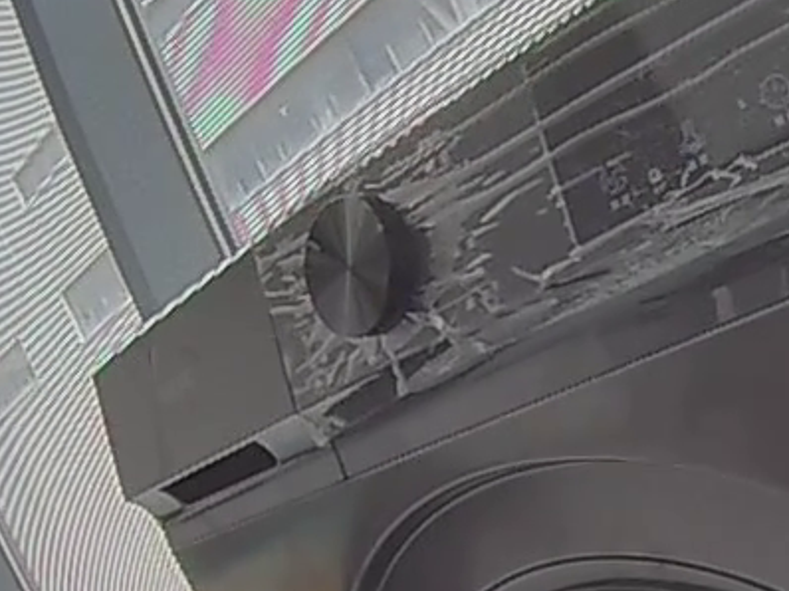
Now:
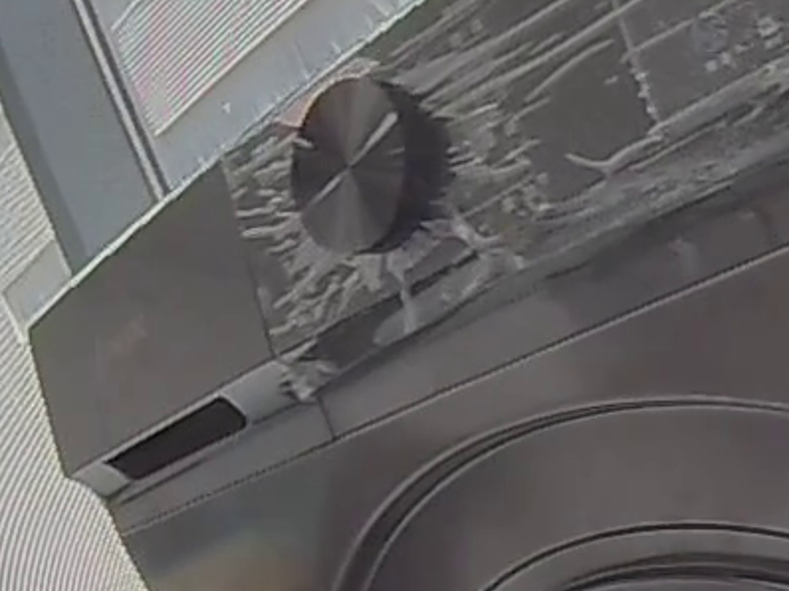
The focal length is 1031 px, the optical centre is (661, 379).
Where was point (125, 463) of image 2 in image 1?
[178, 490]
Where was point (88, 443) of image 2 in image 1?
[145, 472]
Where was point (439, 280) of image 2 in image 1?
[421, 359]
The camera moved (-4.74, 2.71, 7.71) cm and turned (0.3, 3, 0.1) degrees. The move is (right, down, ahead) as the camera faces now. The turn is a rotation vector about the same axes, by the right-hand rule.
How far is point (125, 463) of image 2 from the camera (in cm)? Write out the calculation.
In image 1: (178, 490)
Lens distortion: too large to triangulate
Depth ≈ 47.0 cm
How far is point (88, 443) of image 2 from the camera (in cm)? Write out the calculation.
In image 1: (145, 472)
Lens distortion: too large to triangulate
Depth ≈ 47.1 cm
